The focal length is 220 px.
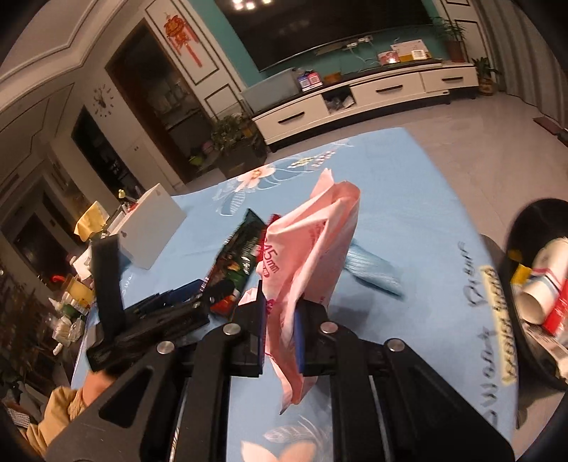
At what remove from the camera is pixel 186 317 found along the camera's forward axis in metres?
0.154

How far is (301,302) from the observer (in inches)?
3.67

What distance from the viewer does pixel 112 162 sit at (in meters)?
3.004

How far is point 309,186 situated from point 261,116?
1530 millimetres

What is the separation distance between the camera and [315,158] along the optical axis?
16.60 inches

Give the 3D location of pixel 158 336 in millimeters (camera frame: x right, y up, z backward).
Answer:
(-94, -80, -134)

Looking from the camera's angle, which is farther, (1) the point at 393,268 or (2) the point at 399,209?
(2) the point at 399,209

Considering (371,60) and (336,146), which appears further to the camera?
(371,60)

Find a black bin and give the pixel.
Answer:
[515,302]

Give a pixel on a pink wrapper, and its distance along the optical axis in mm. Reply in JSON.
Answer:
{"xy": [312, 242], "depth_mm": 92}

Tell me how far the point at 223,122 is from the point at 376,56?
1507mm

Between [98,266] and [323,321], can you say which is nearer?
[323,321]

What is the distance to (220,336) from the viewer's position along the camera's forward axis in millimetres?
72

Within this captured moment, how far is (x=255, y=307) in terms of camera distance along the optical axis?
0.092m

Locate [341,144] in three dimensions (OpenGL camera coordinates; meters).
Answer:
(0.123, 0.178, -0.412)

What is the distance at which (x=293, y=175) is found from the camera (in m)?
0.412

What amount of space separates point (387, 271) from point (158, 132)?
3068mm

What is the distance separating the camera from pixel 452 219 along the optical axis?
0.182 meters

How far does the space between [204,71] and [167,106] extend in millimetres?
1527
